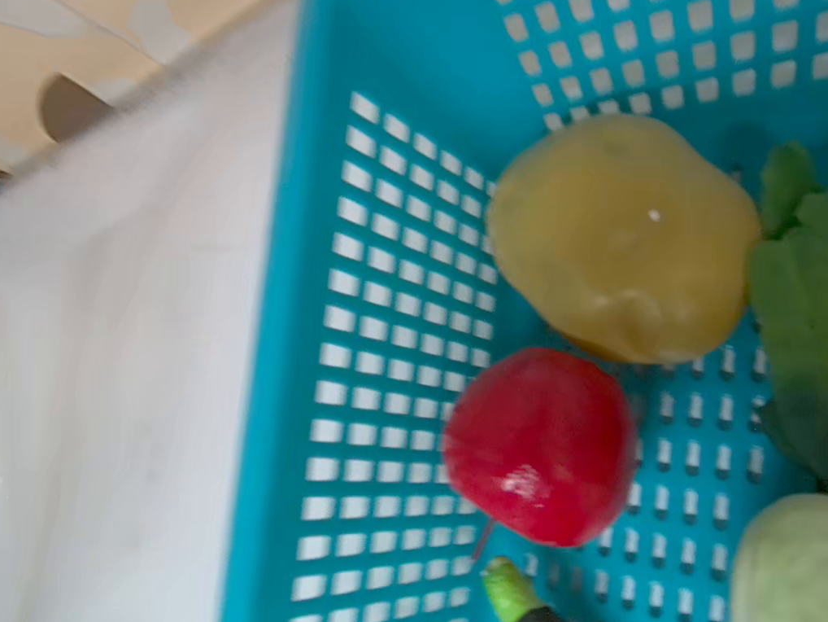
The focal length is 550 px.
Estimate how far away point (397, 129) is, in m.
0.183
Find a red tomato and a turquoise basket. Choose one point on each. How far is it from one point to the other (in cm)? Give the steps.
Red tomato: at (538, 436), depth ≈ 16.0 cm
Turquoise basket: at (760, 19), depth ≈ 15.9 cm
Difference in the image plane ≈ 13.0 cm
Depth difference = 16.0 - 15.9 = 0.1 cm
Total distance = √(difference in the image plane² + depth difference²) = √(13.0² + 0.1²) = 13.0 cm
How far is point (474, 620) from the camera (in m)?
0.212
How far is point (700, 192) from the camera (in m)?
0.155
